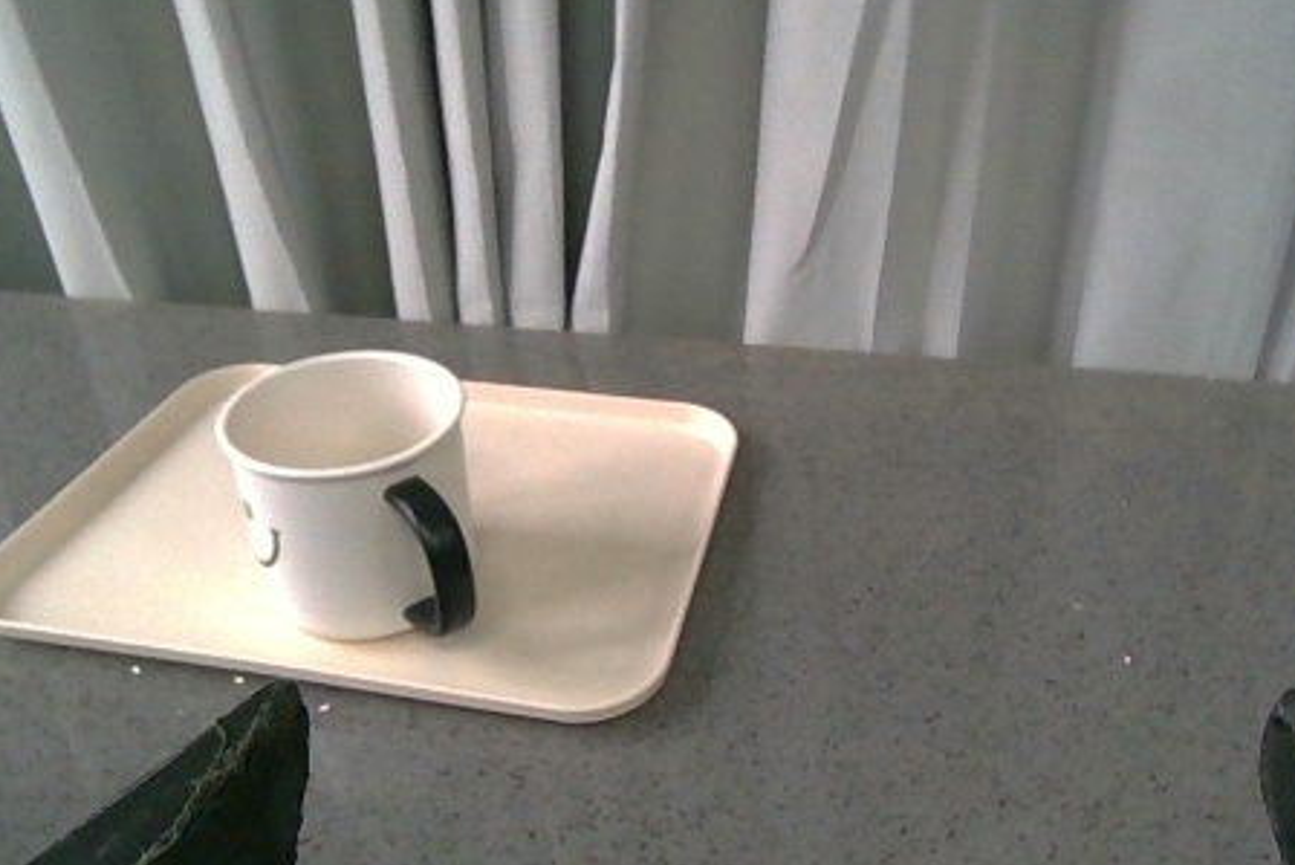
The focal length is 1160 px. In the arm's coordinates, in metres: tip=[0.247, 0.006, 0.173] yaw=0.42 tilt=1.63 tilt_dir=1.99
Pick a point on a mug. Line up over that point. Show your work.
Mug: at (351, 493)
Where the gripper would land: below the image
Gap right in the image: about -0.135 m
Gap up in the image: about 0.290 m
Image right, in the arm's axes = (cos(yaw), sin(yaw)) = (cos(0.42), sin(0.42)) = (0.913, 0.408)
Image up, in the arm's axes = (-sin(yaw), cos(yaw)) = (-0.408, 0.913)
Move = gap right * image right + gap up * image up = -0.135 * (0.913, 0.408) + 0.290 * (-0.408, 0.913) = (-0.242, 0.210) m
New position = tip + move = (0.247, 0.006) + (-0.242, 0.210) = (0.005, 0.216) m
Distance to move = sqrt((-0.242)^2 + 0.210^2) = 0.320 m
Already lined up (within 0.02 m)? 0.320 >= 0.02, so no
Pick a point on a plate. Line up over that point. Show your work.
Plate: at (591, 539)
Where the gripper would land: below the image
Gap right in the image: about -0.058 m
Gap up in the image: about 0.373 m
Image right, in the arm's axes = (cos(yaw), sin(yaw)) = (cos(0.42), sin(0.42)) = (0.913, 0.408)
Image up, in the arm's axes = (-sin(yaw), cos(yaw)) = (-0.408, 0.913)
Move = gap right * image right + gap up * image up = -0.058 * (0.913, 0.408) + 0.373 * (-0.408, 0.913) = (-0.205, 0.317) m
New position = tip + move = (0.247, 0.006) + (-0.205, 0.317) = (0.042, 0.323) m
Distance to move = sqrt((-0.205)^2 + 0.317^2) = 0.378 m
Already lined up (within 0.02 m)? 0.378 >= 0.02, so no
